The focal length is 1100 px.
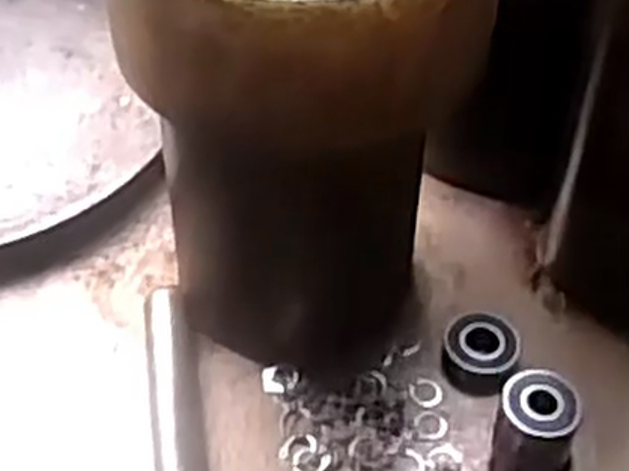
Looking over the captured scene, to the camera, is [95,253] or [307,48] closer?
[307,48]

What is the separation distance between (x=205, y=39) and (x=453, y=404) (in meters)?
0.219

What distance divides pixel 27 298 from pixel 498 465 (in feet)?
0.765

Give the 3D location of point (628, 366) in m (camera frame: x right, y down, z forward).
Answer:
(0.143, 0.059, 0.512)

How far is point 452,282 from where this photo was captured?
53.7 cm

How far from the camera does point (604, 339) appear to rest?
0.520 metres

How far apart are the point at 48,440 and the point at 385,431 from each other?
0.147 metres

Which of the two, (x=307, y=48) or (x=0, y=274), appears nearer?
(x=307, y=48)

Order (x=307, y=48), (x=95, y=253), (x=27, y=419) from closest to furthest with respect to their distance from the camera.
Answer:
(x=307, y=48)
(x=27, y=419)
(x=95, y=253)

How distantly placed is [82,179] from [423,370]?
19.6 centimetres

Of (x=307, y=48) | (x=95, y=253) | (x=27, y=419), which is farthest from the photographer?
(x=95, y=253)

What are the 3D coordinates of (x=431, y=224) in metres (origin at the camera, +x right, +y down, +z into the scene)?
(0.059, -0.006, 0.561)

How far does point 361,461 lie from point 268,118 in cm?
17.1

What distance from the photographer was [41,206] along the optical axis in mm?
542

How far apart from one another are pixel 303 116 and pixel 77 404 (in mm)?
197

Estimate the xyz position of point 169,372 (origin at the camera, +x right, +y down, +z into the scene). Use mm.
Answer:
(-64, 60, 484)

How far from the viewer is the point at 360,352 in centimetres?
50.1

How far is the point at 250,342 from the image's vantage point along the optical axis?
1.653ft

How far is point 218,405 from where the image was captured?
1.599ft

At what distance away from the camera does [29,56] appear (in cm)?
61.8

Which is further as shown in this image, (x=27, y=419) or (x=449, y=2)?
(x=27, y=419)

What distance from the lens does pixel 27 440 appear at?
48.6 centimetres

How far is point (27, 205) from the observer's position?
21.37 inches
